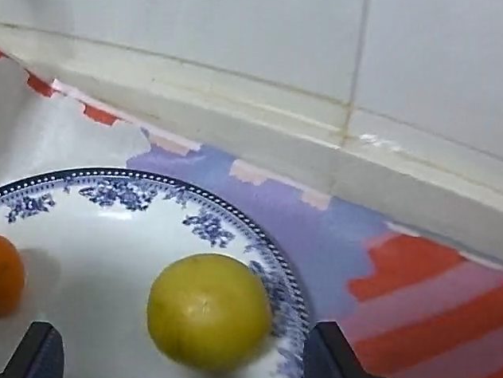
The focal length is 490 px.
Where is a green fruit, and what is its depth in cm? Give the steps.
Pixel: (208, 317)
Endpoints: (146, 312), (270, 312)
Size in pixels = 270 - 146 = 124 px
True size: about 5.0 cm
Depth = focal length * true size / size in pixels = 490 * 5.0 / 124 = 19.8 cm
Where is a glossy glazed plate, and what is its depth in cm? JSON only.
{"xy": [94, 234], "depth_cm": 26.6}
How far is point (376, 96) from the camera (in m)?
0.240
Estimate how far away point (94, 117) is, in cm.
31.7
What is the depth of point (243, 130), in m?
0.285
